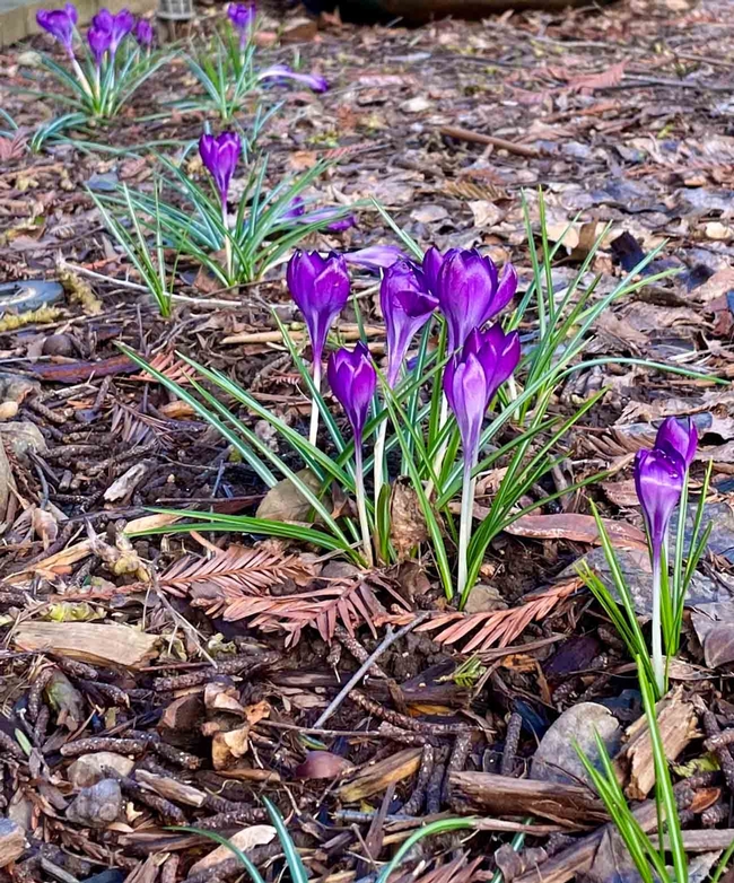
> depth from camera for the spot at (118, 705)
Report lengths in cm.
It's about 64.6 centimeters away.
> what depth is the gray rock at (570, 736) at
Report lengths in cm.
Looks like 61.4 centimeters.
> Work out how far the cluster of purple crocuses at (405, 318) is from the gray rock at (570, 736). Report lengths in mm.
Looks like 193 millimeters.
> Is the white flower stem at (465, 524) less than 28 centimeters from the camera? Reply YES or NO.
NO
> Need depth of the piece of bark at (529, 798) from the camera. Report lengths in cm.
58.7 centimeters from the camera.
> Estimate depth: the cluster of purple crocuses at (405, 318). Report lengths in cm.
67.4 centimeters from the camera.
